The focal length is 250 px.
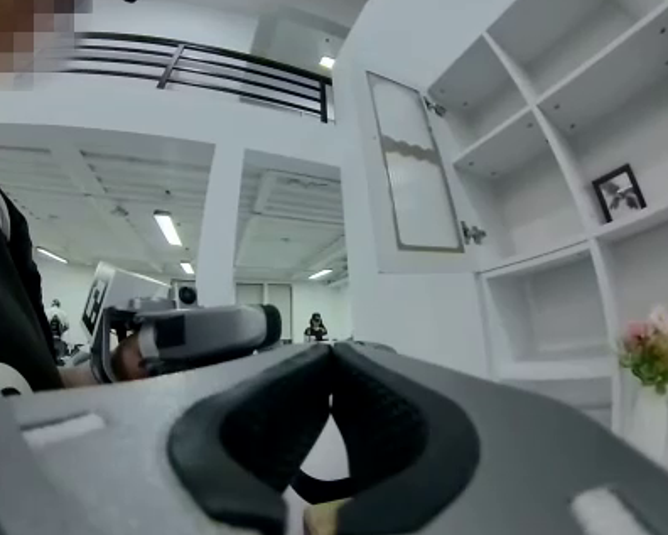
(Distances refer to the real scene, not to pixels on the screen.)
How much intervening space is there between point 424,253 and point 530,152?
1.621ft

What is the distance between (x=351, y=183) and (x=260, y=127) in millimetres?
835

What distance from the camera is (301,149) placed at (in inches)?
71.87

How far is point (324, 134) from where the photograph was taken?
195.3cm

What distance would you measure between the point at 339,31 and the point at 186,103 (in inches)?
108.32

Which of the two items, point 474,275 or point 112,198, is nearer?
point 474,275

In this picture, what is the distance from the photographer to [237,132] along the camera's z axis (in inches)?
63.72

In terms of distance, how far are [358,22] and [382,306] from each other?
7.941 ft

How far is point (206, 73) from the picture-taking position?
68.56 inches

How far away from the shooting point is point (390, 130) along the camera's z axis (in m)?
0.589

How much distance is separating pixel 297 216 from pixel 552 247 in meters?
2.997

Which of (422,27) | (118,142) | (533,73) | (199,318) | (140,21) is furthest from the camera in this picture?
(140,21)

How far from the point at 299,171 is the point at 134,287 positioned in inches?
77.71

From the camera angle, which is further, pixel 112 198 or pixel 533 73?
pixel 112 198

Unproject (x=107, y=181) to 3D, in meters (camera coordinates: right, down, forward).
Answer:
(-2.535, -0.841, 2.147)

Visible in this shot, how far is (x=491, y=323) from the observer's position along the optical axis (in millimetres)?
583

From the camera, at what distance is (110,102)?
4.039 feet

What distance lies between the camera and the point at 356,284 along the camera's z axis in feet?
5.538

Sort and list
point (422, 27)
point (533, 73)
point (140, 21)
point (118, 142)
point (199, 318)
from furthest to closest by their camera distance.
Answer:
1. point (140, 21)
2. point (118, 142)
3. point (422, 27)
4. point (533, 73)
5. point (199, 318)

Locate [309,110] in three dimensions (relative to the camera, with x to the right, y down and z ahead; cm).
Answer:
(-24.6, -154.4, 219.9)

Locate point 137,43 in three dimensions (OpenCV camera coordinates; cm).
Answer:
(-201.4, -213.5, 152.5)

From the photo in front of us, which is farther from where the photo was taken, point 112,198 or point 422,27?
point 112,198

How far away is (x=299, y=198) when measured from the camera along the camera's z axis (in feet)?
9.215
